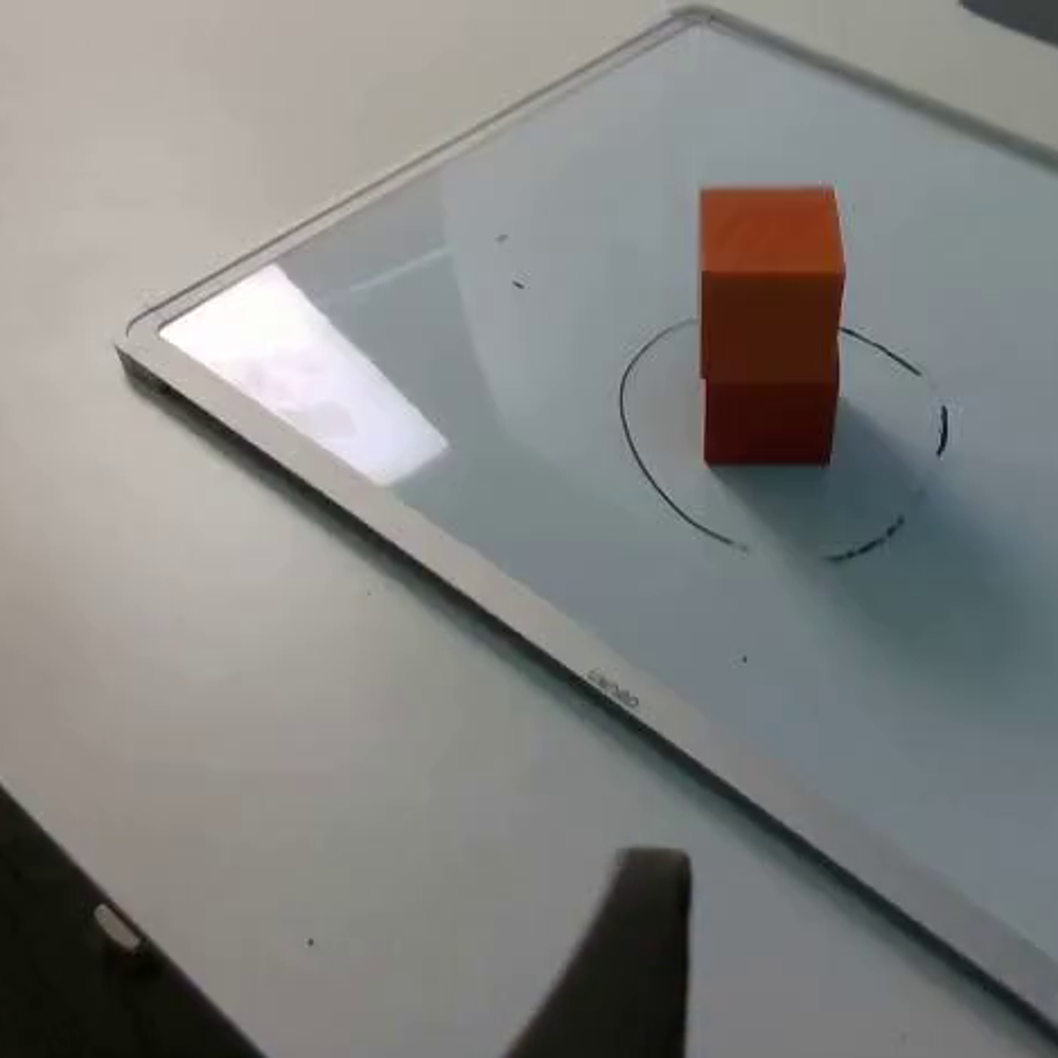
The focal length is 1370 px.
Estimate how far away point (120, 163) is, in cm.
69.1
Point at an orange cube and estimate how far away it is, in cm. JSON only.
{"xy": [770, 274], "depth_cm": 46.5}
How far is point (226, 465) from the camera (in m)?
0.555
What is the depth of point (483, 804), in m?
0.452
